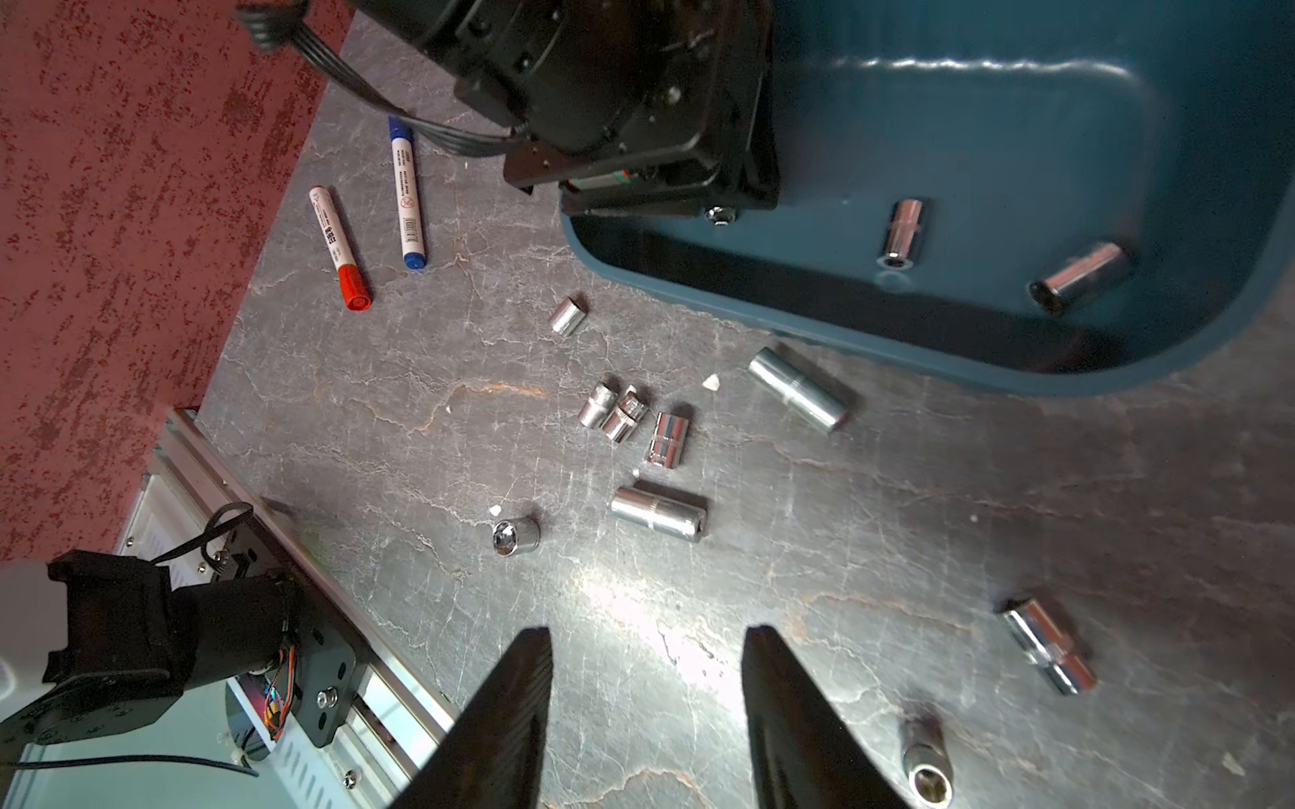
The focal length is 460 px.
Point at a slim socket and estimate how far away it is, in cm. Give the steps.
Position in the image: (802, 394)
Opposite edges: (753, 358), (840, 423)
Size in the image = sqrt((840 - 753)**2 + (423 - 358)**2) = 109 px
True size ~ 4.8 cm
Distance from the camera = focal length * true size / size in the image = 460 * 4.8 / 109 = 20.3 cm
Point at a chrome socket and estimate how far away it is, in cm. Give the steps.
Position in the image: (672, 518)
Opposite edges: (612, 499), (703, 527)
Size in the image = sqrt((703 - 612)**2 + (527 - 499)**2) = 95 px
True size ~ 5.0 cm
Distance from the camera = focal length * true size / size in the image = 460 * 5.0 / 95 = 24.2 cm
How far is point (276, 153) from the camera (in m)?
0.510
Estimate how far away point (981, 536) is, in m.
0.186
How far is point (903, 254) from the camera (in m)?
0.201
